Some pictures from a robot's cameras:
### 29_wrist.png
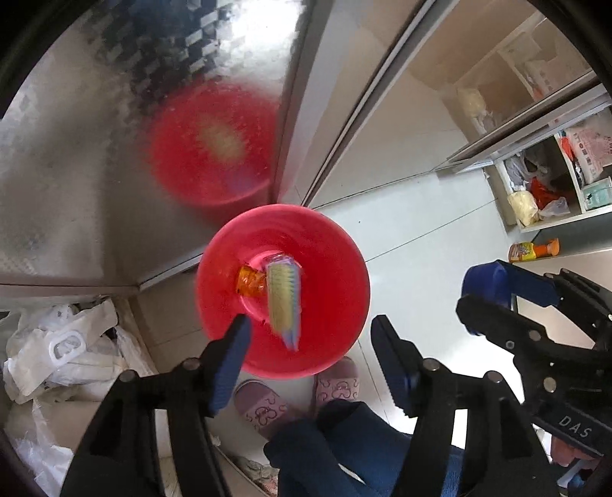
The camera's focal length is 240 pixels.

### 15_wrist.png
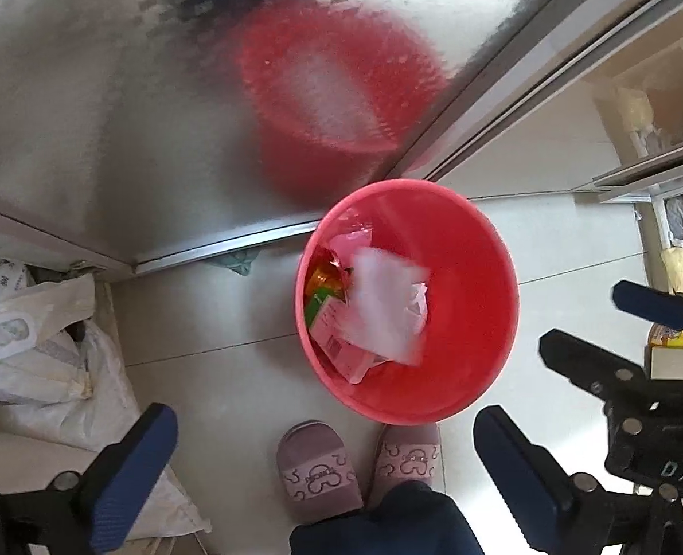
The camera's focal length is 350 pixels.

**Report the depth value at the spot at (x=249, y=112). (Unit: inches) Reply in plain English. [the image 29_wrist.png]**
4.2 in from the camera.

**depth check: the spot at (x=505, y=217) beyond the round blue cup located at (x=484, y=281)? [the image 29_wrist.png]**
Yes

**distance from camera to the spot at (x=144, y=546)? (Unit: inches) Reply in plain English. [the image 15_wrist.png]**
I'd estimate 9.7 in.

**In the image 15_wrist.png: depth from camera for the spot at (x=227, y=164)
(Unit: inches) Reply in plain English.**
Maybe 8.1 in.

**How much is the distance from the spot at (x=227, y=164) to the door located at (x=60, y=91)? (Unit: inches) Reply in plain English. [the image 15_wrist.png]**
Around 5.0 in.

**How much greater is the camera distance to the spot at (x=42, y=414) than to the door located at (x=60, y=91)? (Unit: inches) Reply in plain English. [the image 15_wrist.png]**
5.4 in behind.

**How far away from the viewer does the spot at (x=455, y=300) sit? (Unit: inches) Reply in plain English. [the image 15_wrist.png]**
Depth: 14.6 in.

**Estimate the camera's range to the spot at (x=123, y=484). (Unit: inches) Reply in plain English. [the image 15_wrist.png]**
2.4 in, roughly.

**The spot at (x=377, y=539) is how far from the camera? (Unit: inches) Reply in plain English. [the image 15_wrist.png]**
About 13.3 in from the camera.

